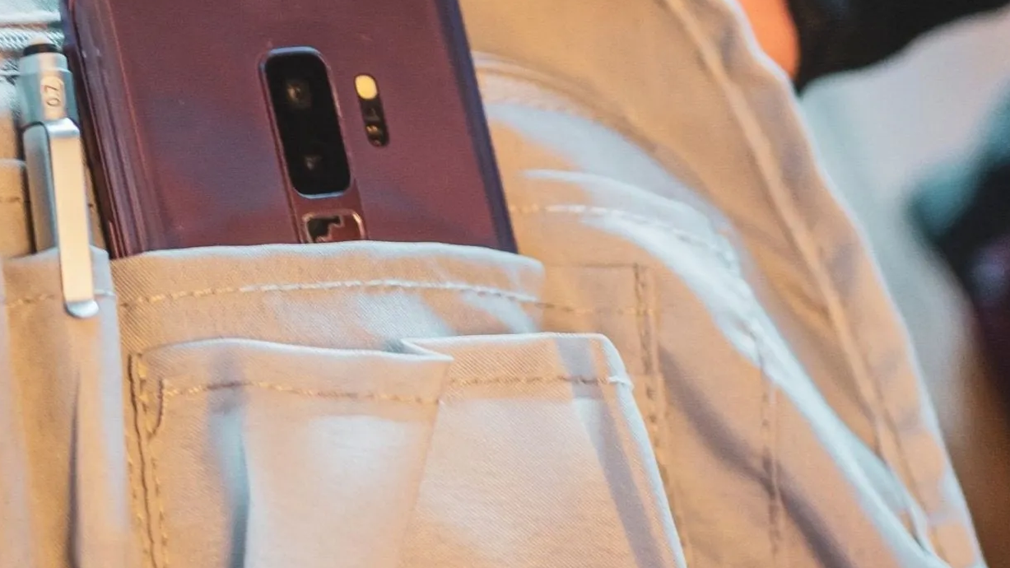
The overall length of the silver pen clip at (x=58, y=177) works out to 4.6 cm.
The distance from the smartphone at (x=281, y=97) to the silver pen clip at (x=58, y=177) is 5.5 cm.
